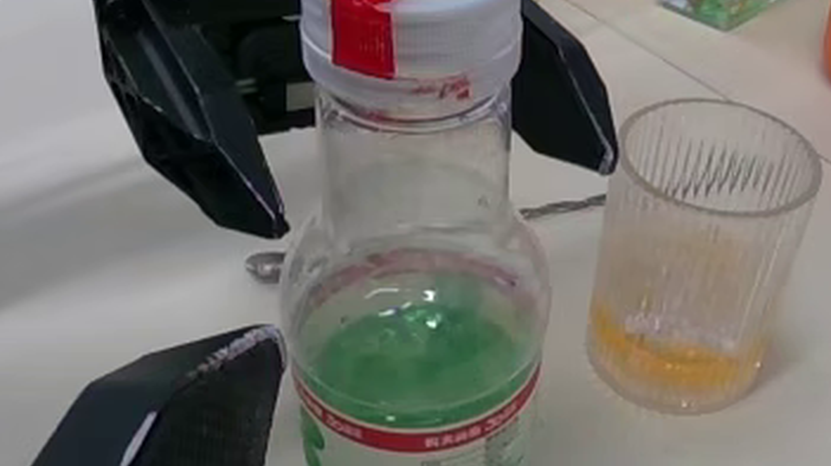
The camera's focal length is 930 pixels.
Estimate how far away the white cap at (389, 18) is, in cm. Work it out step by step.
Physical size ≈ 3.8 cm
Endpoints: (301, 18), (519, 18)
Apparent size = 519 − 301 = 218 px
Depth = focal length × physical size ÷ apparent size = 930 × 3.8 ÷ 218 = 16.2 cm
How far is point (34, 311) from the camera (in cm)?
35.6
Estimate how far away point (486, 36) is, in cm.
16.0
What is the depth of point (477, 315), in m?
0.197
